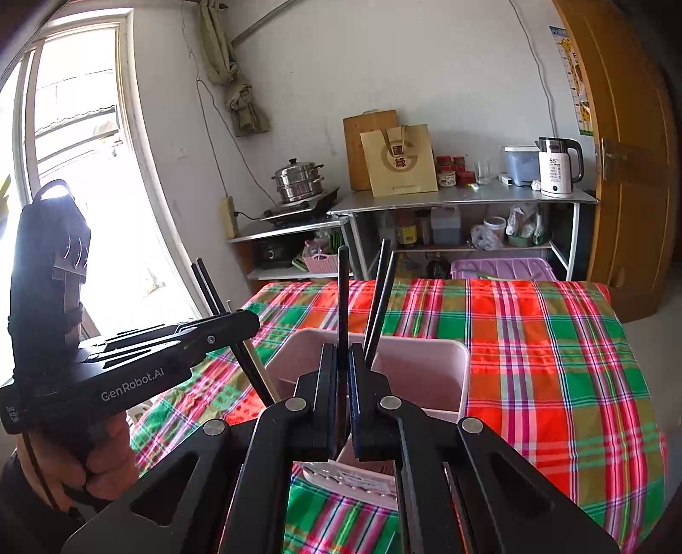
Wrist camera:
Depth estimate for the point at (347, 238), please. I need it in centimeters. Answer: 115.7 centimeters.
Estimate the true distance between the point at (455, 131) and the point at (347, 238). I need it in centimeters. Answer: 82.8 centimeters.
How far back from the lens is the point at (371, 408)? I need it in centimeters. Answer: 7.7 centimeters.
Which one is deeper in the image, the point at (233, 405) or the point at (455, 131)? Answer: The point at (455, 131).
